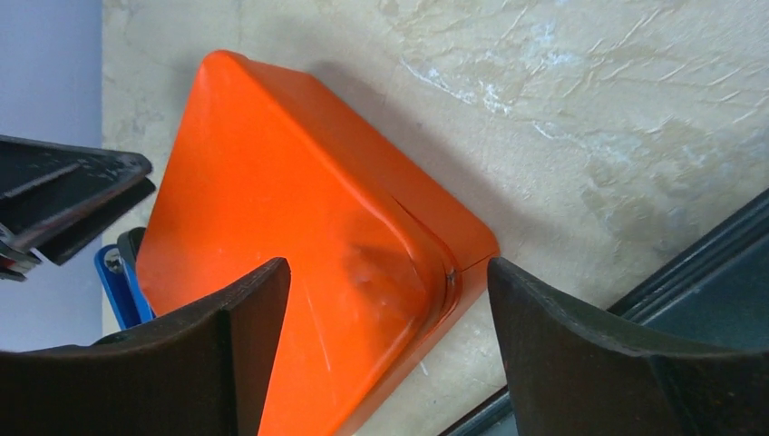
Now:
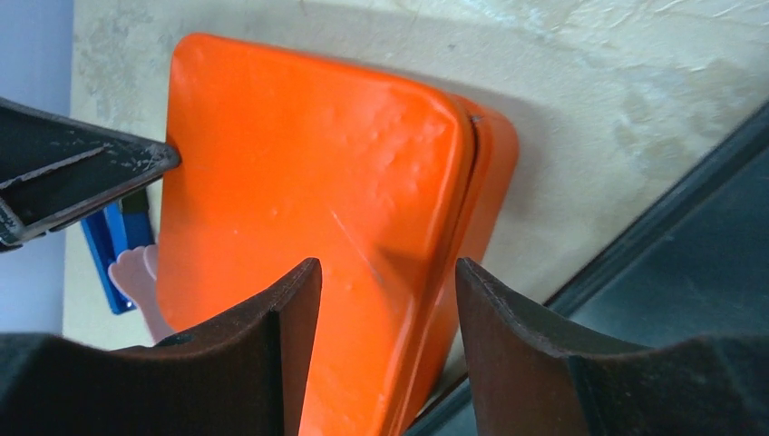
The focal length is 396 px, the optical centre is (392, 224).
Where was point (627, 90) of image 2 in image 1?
[588, 155]
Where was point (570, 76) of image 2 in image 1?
[532, 145]
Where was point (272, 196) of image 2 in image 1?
hidden
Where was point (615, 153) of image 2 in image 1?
[586, 217]
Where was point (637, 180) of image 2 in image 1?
[613, 242]
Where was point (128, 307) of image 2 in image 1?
hidden
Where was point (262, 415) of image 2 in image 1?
on the gripper
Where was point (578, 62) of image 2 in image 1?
[537, 131]
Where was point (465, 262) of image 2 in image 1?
on the gripper
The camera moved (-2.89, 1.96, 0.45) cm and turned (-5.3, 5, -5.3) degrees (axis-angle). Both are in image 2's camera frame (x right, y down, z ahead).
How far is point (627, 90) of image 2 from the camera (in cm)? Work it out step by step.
In image 1: (588, 155)
Lens distortion: small
Without the rotation = (588, 155) rotated by (5.3, -5, 5.3) degrees = (557, 137)
Shift in x = 557 − 627 = -70 px
Pixels from centre = 557 − 392 = 165 px
Depth = (focal length × move right − pixels from centre × move ahead) ÷ shift = (396 × (-2.89) − 165 × 0.45) ÷ (-70) = (-1144.44 − 74.25) ÷ (-70) = -1218.69 ÷ (-70) = 17.4 cm
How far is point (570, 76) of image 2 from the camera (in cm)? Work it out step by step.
In image 1: (532, 145)
Lens distortion: small
Without the rotation = (532, 145) rotated by (5.3, -5, 5.3) degrees = (505, 121)
Shift in x = 505 − 570 = -65 px
Pixels from centre = 505 − 392 = 113 px
Depth = (focal length × move right − pixels from centre × move ahead) ÷ shift = (396 × (-2.89) − 113 × 0.45) ÷ (-65) = (-1144.44 − 50.85) ÷ (-65) = -1195.29 ÷ (-65) = 18.4 cm
